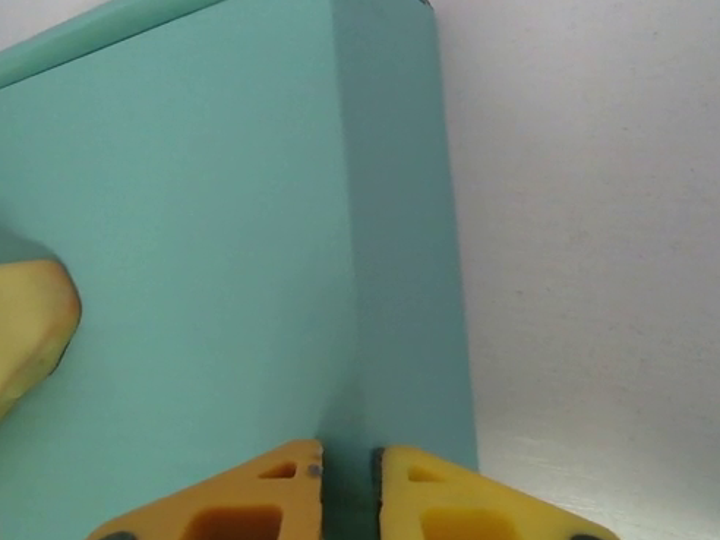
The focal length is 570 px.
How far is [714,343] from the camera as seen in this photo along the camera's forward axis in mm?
101

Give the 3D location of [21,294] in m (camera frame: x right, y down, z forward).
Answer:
(-0.072, 0.005, 0.121)

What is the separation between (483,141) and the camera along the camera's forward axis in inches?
4.66

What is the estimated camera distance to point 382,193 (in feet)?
0.318

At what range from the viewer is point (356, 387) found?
0.088 metres

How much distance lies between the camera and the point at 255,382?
9.9 centimetres

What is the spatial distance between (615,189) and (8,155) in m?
0.136

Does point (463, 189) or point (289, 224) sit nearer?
point (289, 224)

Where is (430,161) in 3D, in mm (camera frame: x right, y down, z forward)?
(14, -21, 112)

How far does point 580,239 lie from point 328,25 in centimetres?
6.1

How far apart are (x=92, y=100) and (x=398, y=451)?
0.308 feet

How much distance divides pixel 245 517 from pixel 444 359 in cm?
5.1

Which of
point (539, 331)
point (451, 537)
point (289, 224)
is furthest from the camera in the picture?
point (539, 331)

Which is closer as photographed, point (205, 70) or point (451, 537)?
point (451, 537)

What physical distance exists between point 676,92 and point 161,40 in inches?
3.79

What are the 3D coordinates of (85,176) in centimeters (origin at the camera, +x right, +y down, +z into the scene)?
(-5.8, -2.0, 12.0)

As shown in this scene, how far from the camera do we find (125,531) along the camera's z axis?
0.214 feet

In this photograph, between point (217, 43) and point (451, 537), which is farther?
point (217, 43)

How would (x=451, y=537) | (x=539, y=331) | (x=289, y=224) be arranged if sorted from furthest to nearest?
(x=539, y=331) > (x=289, y=224) > (x=451, y=537)

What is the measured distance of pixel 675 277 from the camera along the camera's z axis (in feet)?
0.339

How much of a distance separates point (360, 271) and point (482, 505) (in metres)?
0.038

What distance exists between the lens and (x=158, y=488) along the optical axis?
0.370 feet

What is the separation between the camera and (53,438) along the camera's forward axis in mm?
129
